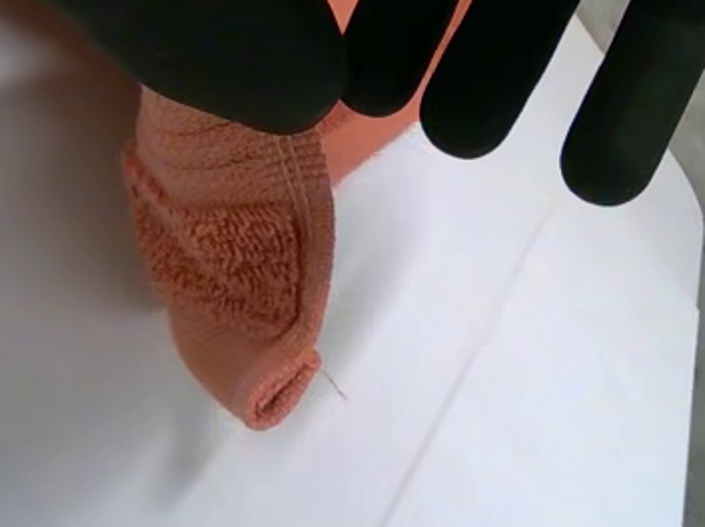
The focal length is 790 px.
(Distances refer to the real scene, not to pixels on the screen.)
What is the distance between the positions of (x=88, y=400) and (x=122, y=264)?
3.4 centimetres

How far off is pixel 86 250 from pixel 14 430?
0.044 metres

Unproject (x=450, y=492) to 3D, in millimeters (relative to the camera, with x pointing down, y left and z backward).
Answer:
(66, -29, -237)

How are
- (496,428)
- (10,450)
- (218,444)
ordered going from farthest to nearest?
(496,428)
(218,444)
(10,450)

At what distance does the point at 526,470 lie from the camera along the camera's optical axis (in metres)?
0.269

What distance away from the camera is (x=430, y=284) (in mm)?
272

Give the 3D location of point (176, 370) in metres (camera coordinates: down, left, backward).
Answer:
(0.024, 0.040, -0.185)

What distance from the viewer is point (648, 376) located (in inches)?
14.78

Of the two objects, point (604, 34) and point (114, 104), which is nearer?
point (114, 104)

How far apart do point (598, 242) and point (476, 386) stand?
0.548 ft

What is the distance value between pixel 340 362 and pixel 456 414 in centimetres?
5.0

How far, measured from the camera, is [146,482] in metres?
0.170

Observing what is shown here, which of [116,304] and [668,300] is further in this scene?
[668,300]

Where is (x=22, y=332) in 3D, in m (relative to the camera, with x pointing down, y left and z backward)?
(0.014, 0.067, -0.162)

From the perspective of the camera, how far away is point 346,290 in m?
0.240

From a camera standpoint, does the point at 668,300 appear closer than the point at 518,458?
No

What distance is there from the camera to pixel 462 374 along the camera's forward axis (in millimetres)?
266

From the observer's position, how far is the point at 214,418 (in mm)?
188

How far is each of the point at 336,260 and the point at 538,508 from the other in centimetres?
10.7

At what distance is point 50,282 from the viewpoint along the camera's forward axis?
0.171m

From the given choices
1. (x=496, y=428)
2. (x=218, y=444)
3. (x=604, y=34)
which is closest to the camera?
(x=218, y=444)

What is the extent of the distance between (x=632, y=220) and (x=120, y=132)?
1.132ft

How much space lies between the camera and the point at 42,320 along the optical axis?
6.56 inches
